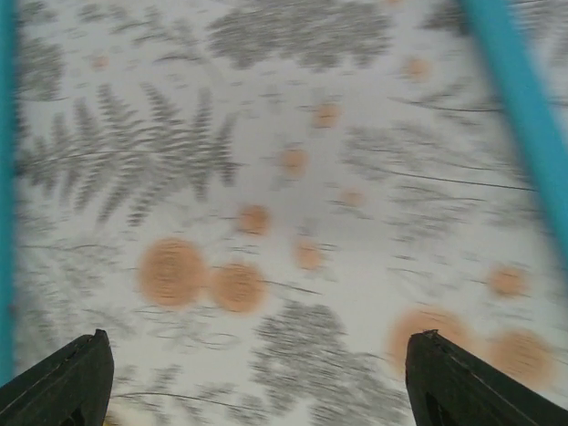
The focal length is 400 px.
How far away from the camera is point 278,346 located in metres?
0.21

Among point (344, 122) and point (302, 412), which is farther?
point (344, 122)

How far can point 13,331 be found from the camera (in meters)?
0.22

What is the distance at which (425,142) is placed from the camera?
0.23 metres

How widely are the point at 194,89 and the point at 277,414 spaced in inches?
7.87

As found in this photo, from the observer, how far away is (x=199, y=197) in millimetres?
236

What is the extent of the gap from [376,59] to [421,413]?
0.21 metres

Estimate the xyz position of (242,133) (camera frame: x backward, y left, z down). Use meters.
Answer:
(-0.245, 0.026, -0.049)

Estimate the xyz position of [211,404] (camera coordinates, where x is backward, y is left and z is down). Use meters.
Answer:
(-0.208, 0.039, 0.102)

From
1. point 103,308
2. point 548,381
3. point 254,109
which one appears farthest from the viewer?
point 254,109

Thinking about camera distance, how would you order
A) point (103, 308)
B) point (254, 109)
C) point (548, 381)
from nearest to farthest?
point (548, 381) → point (103, 308) → point (254, 109)

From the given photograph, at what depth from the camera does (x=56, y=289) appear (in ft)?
0.75

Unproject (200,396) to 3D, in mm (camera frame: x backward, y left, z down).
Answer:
(-209, 45, 99)

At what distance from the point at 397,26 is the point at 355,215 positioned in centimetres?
12.7

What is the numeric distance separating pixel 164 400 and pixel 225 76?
19.9 centimetres

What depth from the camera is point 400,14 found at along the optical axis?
0.26 m

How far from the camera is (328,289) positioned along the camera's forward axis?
0.717 feet

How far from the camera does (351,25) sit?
0.26m

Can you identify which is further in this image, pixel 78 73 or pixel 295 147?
pixel 78 73

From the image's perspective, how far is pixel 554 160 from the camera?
0.709ft

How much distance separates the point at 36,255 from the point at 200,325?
0.12m

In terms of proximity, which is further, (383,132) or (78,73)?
(78,73)

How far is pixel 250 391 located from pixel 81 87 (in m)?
0.23
